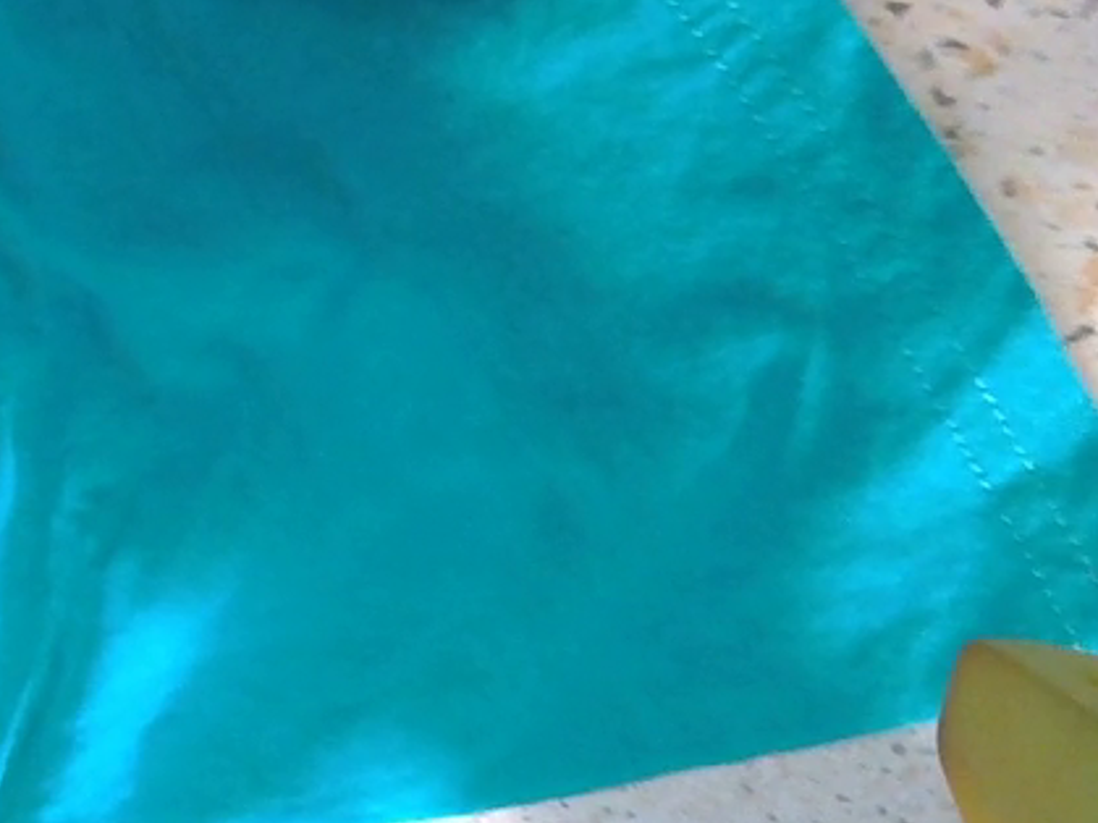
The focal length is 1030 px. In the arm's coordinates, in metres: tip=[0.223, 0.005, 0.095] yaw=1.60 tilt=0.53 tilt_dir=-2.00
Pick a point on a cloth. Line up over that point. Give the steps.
Cloth: pixel (268, 245)
Going straight down, the gripper lands at: (671, 419)
Error right in the picture ≈ -0.078 m
Error up in the picture ≈ 0.023 m
Picture right, in the arm's axes = (cos(yaw), sin(yaw)) = (cos(1.60), sin(1.60)) = (-0.029, 1.000)
Picture up, in the arm's axes = (-sin(yaw), cos(yaw)) = (-1.000, -0.029)
Move = error right × picture right + error up × picture up = -0.078 × (-0.029, 1.000) + 0.023 × (-1.000, -0.029) = (-0.021, -0.079) m
Target = tip + move = (0.223, 0.005) + (-0.021, -0.079) = (0.202, -0.074) m
Distance to move = √((-0.021)² + (-0.079)²) = 0.082 m
Lined up already (within 0.02 m)? 0.082 ≥ 0.02, so no
